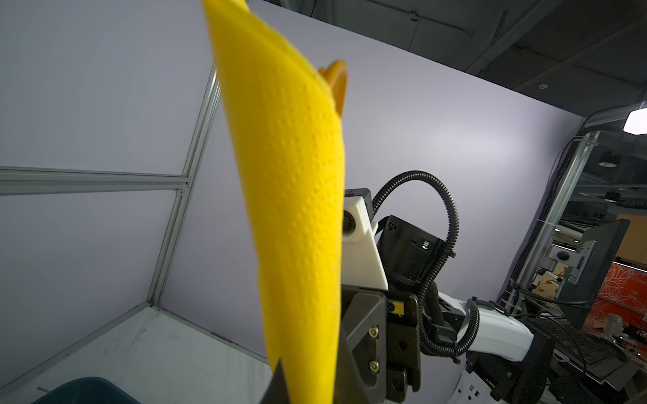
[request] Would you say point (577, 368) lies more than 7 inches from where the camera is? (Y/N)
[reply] Y
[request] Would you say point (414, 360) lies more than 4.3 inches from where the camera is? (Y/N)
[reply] Y
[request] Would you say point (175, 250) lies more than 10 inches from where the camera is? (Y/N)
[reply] Y
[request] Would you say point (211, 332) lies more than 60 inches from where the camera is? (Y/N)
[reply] N
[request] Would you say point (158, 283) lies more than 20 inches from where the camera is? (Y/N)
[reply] Y
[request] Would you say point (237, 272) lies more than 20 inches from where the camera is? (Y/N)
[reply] Y
